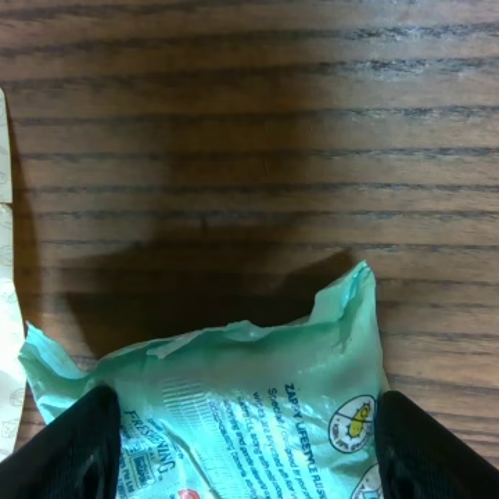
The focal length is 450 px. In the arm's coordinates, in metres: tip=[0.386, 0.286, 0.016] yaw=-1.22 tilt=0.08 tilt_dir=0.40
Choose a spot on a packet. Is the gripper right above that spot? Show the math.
Packet: pixel (250, 397)
Spot straight below the gripper: (258, 412)
Offset right in the image ≈ -0.002 m
Offset up in the image ≈ 0.007 m
Image right, in the arm's axes = (cos(yaw), sin(yaw)) = (cos(-1.22), sin(-1.22)) = (0.344, -0.939)
Image up, in the arm's axes = (-sin(yaw), cos(yaw)) = (0.939, 0.344)
Move = offset right × image right + offset up × image up = -0.002 × (0.344, -0.939) + 0.007 × (0.939, 0.344) = (0.006, 0.004) m
New position = tip + move = (0.386, 0.286) + (0.006, 0.004) = (0.392, 0.290) m
Distance to move = √(0.006² + 0.004²) = 0.007 m
Lined up (within 0.02 m)? 0.007 < 0.02, so yes
